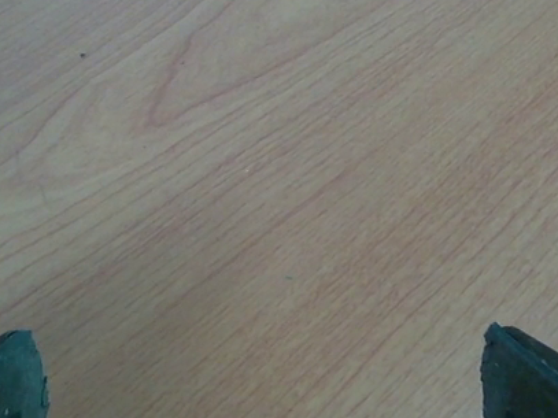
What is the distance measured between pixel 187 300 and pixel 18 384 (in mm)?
91

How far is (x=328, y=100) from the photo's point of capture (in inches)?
8.39

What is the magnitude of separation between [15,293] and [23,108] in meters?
0.072

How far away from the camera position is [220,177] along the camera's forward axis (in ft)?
0.642

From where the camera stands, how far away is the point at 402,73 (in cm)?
22.2

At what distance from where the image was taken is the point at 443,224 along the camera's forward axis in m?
0.198

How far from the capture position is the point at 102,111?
20.1cm

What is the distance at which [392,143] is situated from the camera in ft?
0.685

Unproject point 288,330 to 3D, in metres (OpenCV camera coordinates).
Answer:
(0.003, 0.039, 0.178)

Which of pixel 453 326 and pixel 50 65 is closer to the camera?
pixel 453 326

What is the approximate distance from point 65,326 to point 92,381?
0.019m

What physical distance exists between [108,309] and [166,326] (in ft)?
0.065

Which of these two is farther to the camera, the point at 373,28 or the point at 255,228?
the point at 373,28

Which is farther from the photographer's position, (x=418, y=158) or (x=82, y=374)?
(x=418, y=158)

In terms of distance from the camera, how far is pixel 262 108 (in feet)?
0.685

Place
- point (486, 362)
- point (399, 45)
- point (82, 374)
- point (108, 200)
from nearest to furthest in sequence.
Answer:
point (486, 362), point (82, 374), point (108, 200), point (399, 45)

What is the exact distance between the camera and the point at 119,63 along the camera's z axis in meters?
0.210

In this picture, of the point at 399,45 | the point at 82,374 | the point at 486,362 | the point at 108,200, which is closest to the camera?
the point at 486,362

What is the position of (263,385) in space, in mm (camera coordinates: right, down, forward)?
(-5, 54, 171)

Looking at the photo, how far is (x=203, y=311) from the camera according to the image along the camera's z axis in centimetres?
17.7

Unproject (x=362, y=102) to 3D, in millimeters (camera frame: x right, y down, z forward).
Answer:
(33, -43, 215)

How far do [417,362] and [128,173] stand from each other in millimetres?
118

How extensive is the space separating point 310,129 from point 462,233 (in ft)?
0.221
